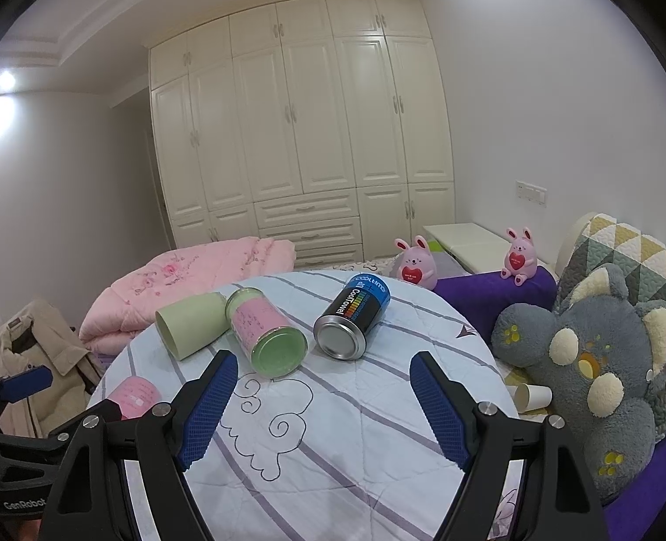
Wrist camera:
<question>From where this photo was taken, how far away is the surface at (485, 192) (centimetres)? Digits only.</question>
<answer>148</answer>
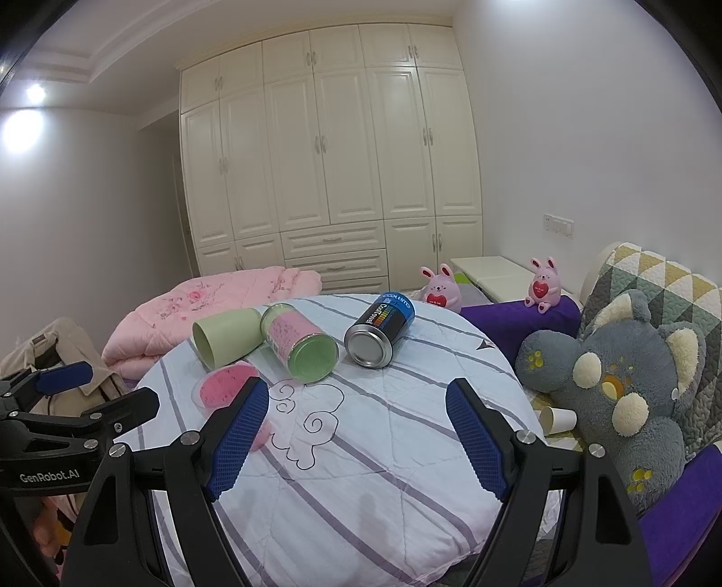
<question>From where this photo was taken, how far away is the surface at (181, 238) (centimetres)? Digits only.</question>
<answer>318</answer>
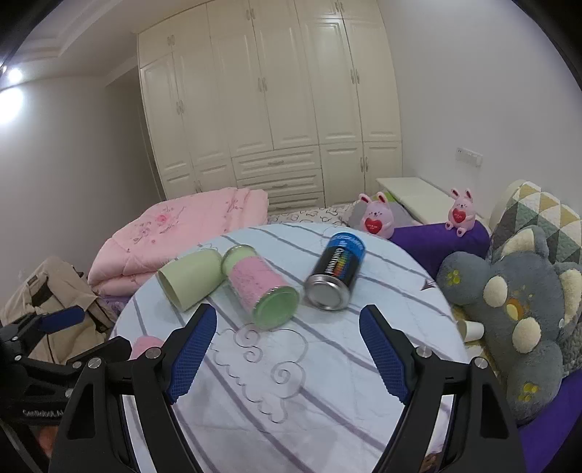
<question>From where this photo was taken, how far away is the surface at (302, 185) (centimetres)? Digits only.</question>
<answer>200</answer>
